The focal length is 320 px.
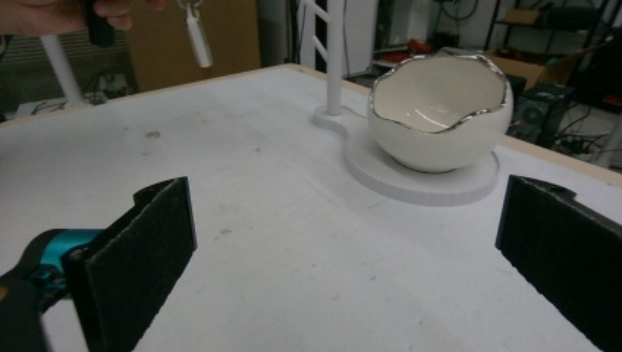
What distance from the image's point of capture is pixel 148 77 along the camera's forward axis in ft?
4.734

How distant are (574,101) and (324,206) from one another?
2761mm

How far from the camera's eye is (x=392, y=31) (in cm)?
279.5

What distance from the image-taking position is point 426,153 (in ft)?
0.940

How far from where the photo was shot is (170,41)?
4.660 feet

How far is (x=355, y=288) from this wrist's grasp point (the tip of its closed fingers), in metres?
0.135

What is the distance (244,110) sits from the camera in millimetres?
502

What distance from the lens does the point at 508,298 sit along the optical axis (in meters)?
0.215

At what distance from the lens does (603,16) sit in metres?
2.189

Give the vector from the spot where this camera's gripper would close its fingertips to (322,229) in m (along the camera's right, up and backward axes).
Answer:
(0.001, -0.040, -0.162)

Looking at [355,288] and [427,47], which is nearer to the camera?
[355,288]

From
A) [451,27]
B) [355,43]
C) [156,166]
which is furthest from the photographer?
[451,27]

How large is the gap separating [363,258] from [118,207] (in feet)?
0.762

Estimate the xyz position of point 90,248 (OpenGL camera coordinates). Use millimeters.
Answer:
(-38, -13, -55)

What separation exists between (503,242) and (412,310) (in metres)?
0.136

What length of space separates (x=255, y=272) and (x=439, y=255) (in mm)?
142

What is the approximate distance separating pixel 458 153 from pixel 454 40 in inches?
124.88

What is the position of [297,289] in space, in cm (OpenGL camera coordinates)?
(-1.0, -8.0, -22.3)

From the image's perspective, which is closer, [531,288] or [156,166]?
[531,288]

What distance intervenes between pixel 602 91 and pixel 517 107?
120.9 cm

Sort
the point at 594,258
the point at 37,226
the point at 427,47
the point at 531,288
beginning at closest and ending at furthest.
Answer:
the point at 594,258
the point at 531,288
the point at 37,226
the point at 427,47

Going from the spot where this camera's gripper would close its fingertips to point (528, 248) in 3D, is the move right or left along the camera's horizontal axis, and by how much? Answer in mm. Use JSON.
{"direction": "right", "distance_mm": 48}

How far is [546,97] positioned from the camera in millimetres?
1438

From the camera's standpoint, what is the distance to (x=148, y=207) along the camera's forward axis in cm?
7.1

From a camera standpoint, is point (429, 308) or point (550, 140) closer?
point (429, 308)

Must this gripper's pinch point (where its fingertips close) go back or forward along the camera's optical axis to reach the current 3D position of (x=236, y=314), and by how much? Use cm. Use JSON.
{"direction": "forward", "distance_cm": 9.5}

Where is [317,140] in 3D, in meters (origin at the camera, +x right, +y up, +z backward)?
(0.009, 0.046, -0.415)
